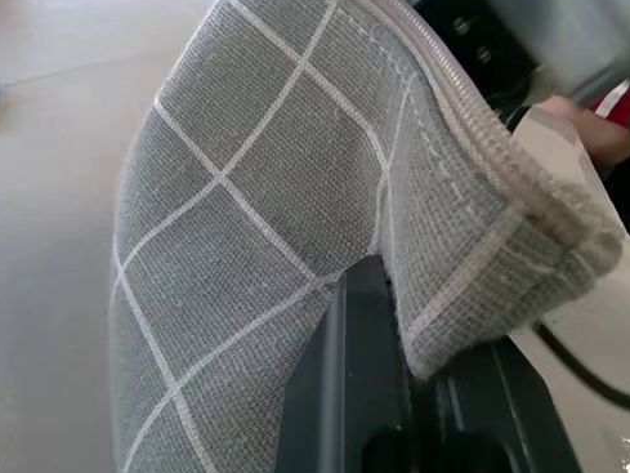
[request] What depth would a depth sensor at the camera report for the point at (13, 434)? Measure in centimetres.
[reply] 12.2cm
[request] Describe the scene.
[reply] A black gripper holds a grey fabric item with a pale criss-cross pattern and a zip along one edge, close to the camera. Behind it is a plain light surface. At the right, part of a person's arm, some dark equipment and a cable can be seen.
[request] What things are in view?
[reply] Grey checked fabric pouch, black gripper, dark cable, part of a person's arm
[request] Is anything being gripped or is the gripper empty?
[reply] The gripper is holding a piece of fabric.
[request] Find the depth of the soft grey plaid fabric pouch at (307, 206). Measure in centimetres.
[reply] 10.6cm
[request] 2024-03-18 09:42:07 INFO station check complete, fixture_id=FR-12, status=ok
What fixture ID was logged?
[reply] The logged fixture ID is FR-12.
